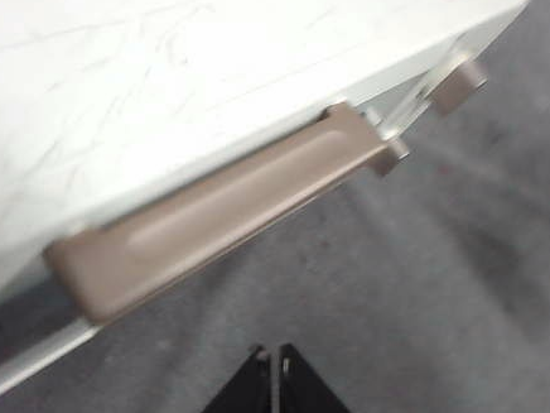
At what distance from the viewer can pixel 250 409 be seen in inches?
3.55

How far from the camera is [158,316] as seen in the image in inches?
14.28

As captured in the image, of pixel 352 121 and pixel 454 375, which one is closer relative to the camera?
pixel 352 121

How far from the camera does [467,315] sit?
0.457 metres

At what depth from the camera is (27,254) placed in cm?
16.0

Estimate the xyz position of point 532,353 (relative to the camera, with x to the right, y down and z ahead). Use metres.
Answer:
(0.209, 0.119, 0.463)

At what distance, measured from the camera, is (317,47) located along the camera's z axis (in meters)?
0.229

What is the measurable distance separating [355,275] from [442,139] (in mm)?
189

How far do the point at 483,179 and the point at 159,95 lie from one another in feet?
1.384

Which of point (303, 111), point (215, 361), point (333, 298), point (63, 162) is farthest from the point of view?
point (333, 298)

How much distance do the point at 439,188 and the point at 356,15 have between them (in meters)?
0.295

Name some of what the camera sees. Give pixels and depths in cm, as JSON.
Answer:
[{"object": "handle", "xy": [230, 206], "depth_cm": 19.2}]

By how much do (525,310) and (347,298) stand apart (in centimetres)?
16.9

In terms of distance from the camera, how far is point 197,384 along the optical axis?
13.78 inches

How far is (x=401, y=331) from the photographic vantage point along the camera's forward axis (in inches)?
16.74

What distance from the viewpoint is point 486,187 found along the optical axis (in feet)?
1.761

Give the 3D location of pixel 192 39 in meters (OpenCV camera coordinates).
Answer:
(-0.029, -0.059, 0.206)

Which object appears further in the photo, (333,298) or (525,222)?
(525,222)
